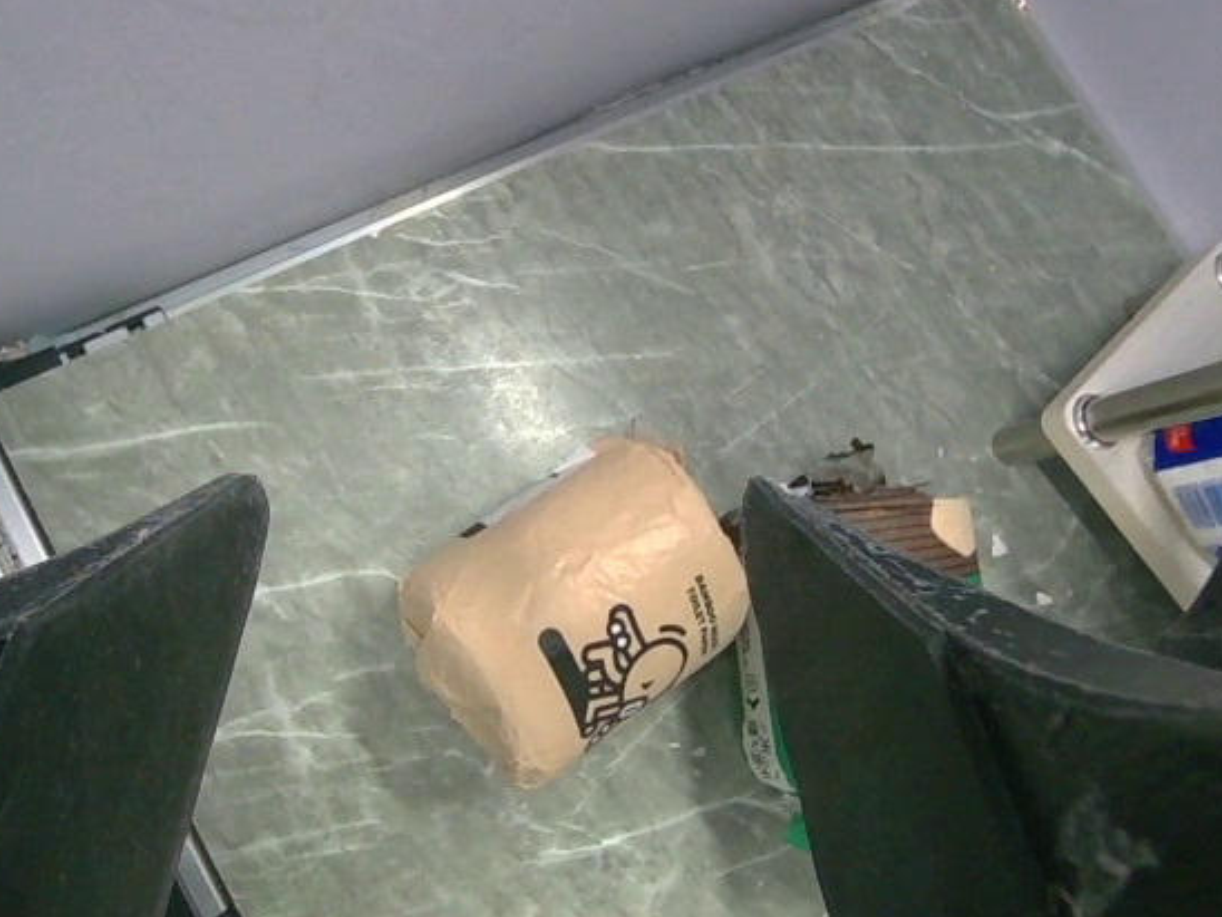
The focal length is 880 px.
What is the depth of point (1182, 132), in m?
0.602
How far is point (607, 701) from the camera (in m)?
0.328
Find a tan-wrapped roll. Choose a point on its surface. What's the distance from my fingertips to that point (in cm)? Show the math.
Where the fingertips would meet: pixel (542, 502), depth ≈ 14.9 cm
Tan-wrapped roll: pixel (554, 619), depth ≈ 32.2 cm
Forward = object depth - fingertip depth = 32.2 - 14.9 = 17.3 cm
Right of the fingertips ≈ 0.6 cm
Down from the fingertips ≈ 6.5 cm
Distance = √(forward² + right² + down²) = √(17.3² + 0.6² + 6.5²) = 18.5 cm
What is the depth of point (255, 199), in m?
0.408
